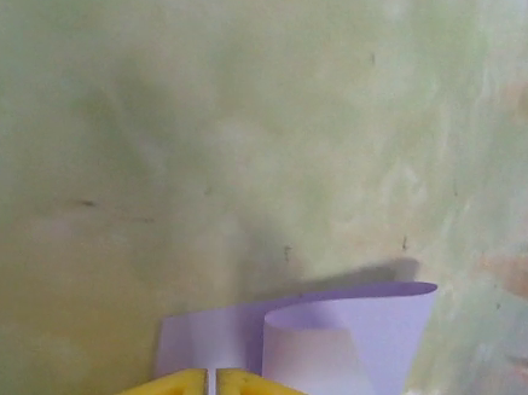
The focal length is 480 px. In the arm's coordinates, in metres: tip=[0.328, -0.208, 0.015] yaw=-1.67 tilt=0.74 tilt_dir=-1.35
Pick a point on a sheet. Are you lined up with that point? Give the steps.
Sheet: pixel (352, 341)
Spot straight below the gripper: (200, 353)
Offset right in the picture ≈ 0.046 m
Offset up in the picture ≈ -0.012 m (as if seen from straight overhead; perspective puts the point's pixel above the landing spot)
Picture right, in the arm's axes = (cos(yaw), sin(yaw)) = (cos(-1.67), sin(-1.67)) = (-0.099, -0.995)
Picture up, in the arm's axes = (-sin(yaw), cos(yaw)) = (0.995, -0.099)
Move = offset right × picture right + offset up × picture up = 0.046 × (-0.099, -0.995) + (-0.012) × (0.995, -0.099) = (-0.016, -0.045) m
Goal = tip + move = (0.328, -0.208) + (-0.016, -0.045) = (0.312, -0.253) m
Distance to move = √((-0.016)² + (-0.045)²) = 0.048 m
Lined up (within 0.02 m)? 0.048 ≥ 0.02, so no
